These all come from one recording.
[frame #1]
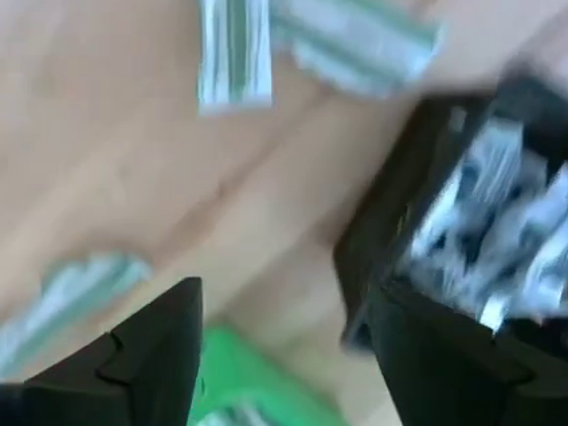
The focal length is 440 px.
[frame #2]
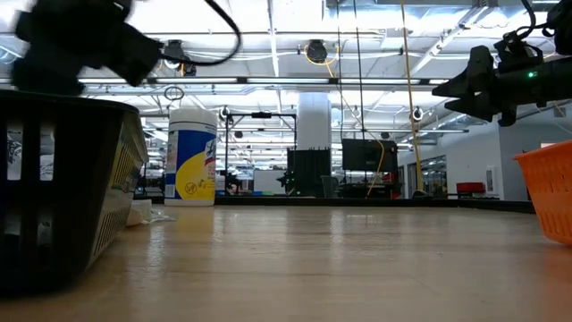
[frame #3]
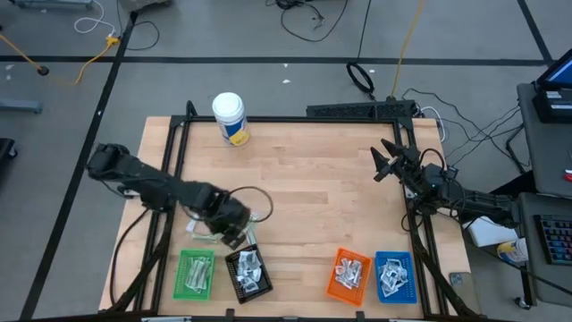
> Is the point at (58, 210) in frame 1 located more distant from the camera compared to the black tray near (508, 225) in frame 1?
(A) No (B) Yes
A
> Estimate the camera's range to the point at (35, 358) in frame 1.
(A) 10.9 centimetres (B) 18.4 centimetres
B
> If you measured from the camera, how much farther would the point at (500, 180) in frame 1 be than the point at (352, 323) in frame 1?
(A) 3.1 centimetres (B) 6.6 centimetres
A
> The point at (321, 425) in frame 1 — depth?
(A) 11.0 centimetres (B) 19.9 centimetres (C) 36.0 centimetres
B
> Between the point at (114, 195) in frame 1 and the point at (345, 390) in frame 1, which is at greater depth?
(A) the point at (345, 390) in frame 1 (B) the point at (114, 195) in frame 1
A
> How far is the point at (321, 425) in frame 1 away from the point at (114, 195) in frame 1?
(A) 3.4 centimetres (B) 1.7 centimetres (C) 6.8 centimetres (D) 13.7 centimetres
D
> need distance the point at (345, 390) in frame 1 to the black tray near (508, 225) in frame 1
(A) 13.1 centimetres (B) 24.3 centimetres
A
